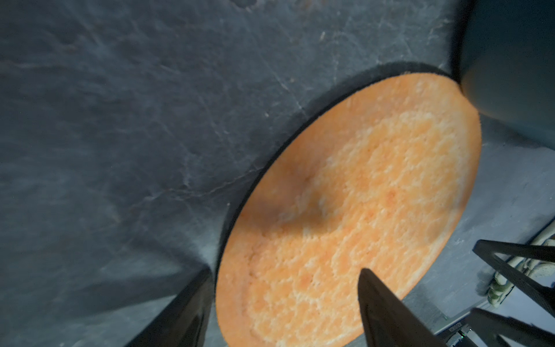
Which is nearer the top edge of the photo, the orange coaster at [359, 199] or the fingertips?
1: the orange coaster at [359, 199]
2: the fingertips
1

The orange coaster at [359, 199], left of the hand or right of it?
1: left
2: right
2

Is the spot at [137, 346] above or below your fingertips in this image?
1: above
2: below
2

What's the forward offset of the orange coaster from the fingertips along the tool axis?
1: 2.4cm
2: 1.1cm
1

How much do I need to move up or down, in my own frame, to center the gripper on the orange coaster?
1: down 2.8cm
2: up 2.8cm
2

